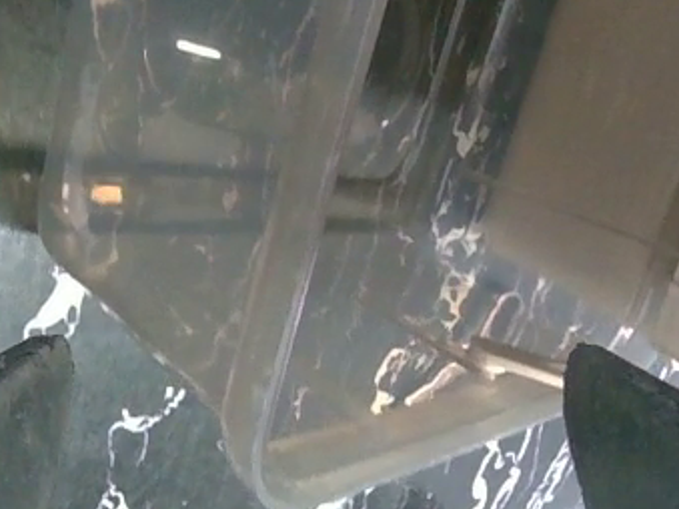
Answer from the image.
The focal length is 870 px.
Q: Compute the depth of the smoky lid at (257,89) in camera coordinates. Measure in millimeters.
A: Maybe 159 mm.
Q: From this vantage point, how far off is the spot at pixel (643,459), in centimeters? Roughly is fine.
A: The spot at pixel (643,459) sits about 11 cm away.
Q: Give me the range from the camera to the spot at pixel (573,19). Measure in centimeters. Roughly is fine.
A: 37 cm or so.
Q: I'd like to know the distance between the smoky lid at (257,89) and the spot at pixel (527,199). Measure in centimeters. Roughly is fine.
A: Around 25 cm, point to point.
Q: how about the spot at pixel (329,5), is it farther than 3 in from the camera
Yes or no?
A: Yes.
